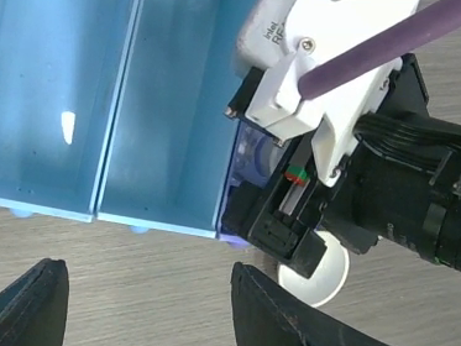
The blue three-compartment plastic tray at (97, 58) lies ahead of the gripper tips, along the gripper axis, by 21 cm.
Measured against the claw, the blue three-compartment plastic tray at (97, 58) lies left.
